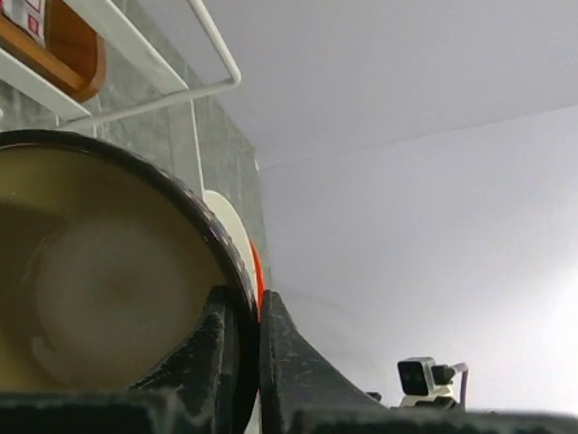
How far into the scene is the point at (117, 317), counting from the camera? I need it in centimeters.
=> Around 17.1 centimeters
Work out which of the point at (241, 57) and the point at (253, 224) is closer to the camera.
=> The point at (241, 57)
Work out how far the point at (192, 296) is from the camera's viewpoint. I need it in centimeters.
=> Around 16.2 centimeters
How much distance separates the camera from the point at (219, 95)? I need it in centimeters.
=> Around 73.2 centimeters
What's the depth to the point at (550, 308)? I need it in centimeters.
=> Around 84.1 centimeters
